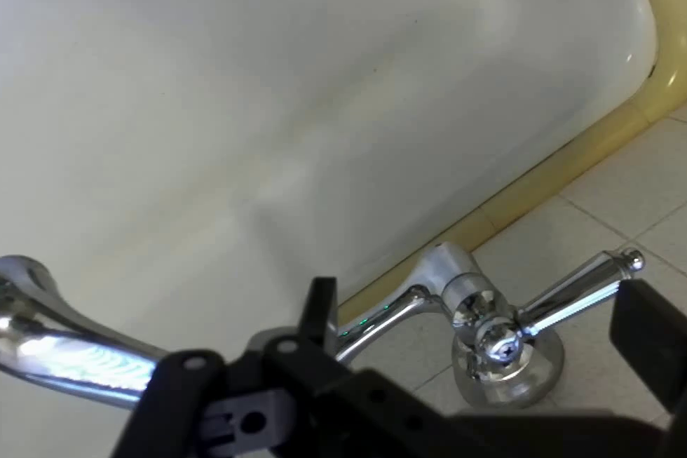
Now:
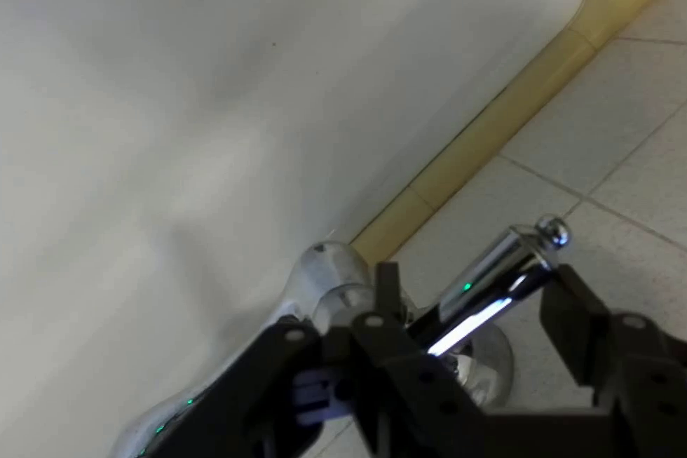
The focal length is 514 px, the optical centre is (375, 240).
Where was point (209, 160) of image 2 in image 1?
[300, 157]
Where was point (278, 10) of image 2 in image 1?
[383, 43]
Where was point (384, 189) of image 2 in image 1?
[457, 207]
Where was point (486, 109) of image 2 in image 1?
[551, 156]
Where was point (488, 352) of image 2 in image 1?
[546, 345]
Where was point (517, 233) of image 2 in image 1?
[609, 255]
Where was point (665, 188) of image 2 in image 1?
out of view
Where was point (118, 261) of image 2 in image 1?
[206, 231]
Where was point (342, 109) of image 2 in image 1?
[419, 133]
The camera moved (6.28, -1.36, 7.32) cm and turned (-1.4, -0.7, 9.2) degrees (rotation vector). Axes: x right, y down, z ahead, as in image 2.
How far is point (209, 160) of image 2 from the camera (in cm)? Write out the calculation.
In image 1: (300, 157)
Lens distortion: small
Without the rotation = (300, 157) rotated by (1.4, 0.7, -9.2) degrees = (293, 157)
Parallax in x = 293 - 209 = 84 px
Pixels from centre = 293 - 375 = -82 px
Depth = (focal length * move right - pixels from centre * move ahead) / parallax = (514 * 6.28 - (-82) * 7.32) / 84 = (3227.92 - (-600.24)) / 84 = 3828.16 / 84 = 45.6 cm
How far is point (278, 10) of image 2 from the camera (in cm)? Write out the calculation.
In image 1: (383, 43)
Lens distortion: small
Without the rotation = (383, 43) rotated by (1.4, 0.7, -9.2) degrees = (356, 29)
Parallax in x = 356 - 278 = 78 px
Pixels from centre = 356 - 375 = -19 px
Depth = (focal length * move right - pixels from centre * move ahead) / parallax = (514 * 6.28 - (-19) * 7.32) / 78 = (3227.92 - (-139.08)) / 78 = 3367 / 78 = 43.2 cm
